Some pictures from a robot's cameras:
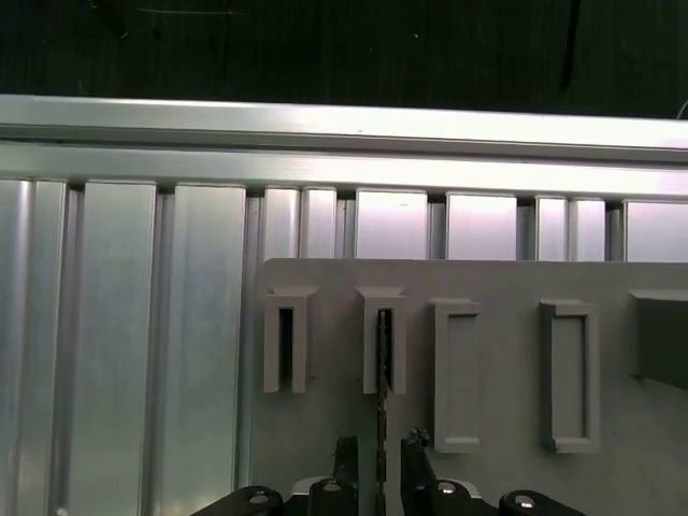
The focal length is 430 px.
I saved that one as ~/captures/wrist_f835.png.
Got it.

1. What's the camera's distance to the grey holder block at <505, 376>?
7.0 inches
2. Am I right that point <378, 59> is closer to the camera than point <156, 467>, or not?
No
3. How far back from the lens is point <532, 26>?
39.8 inches
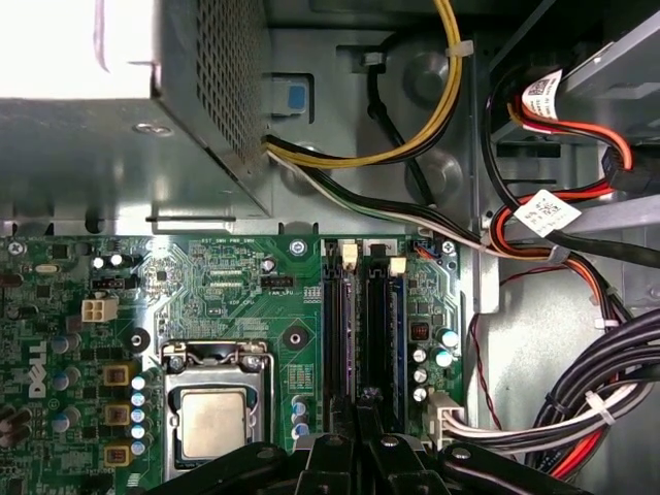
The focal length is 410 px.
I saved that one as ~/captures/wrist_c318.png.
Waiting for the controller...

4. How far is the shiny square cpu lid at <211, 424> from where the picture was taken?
7.4 inches
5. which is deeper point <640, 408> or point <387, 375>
Point <640, 408>
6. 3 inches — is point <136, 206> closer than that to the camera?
No
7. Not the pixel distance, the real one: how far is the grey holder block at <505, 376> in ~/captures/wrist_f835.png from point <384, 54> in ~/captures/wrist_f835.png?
38.8 inches
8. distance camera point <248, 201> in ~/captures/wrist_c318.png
5.9 inches
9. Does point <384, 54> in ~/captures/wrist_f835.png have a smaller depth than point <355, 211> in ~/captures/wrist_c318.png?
No
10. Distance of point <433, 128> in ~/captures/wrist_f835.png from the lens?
7.2 inches
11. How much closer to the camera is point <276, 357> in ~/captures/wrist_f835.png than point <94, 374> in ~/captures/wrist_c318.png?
1.5 inches
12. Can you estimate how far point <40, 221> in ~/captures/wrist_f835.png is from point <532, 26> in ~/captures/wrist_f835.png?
45.6 inches
